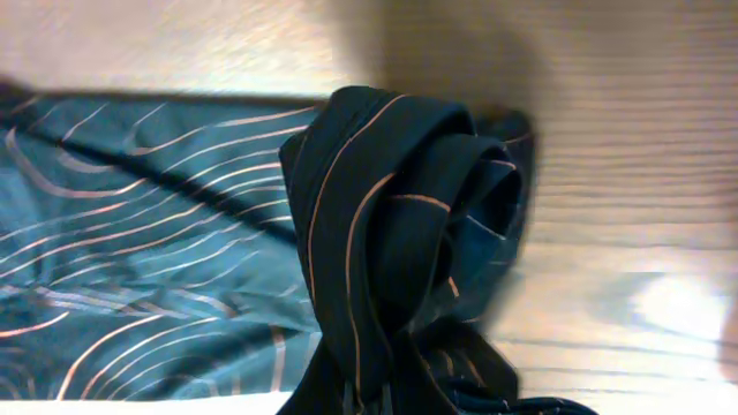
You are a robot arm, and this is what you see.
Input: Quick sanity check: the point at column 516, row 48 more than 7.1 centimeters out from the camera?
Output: yes
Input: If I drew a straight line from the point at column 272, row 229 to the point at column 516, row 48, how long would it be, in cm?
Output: approximately 14.1 centimeters
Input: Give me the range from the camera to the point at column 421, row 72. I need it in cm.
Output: approximately 16.3 centimeters
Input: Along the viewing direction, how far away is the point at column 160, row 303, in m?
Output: approximately 0.205 meters
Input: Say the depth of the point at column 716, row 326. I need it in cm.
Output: approximately 22.5 centimeters
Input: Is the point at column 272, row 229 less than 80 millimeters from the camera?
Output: no
